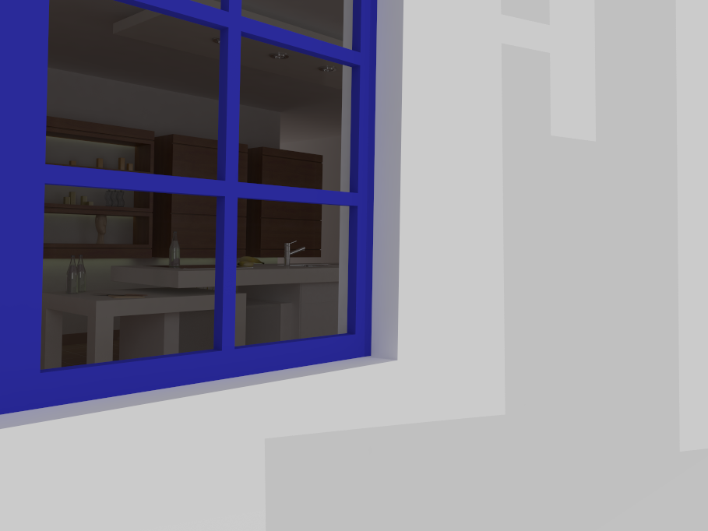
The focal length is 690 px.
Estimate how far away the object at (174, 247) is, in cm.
449.7
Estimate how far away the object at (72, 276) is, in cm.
415.1
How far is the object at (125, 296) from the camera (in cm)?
402.9
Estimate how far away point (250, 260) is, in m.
4.89
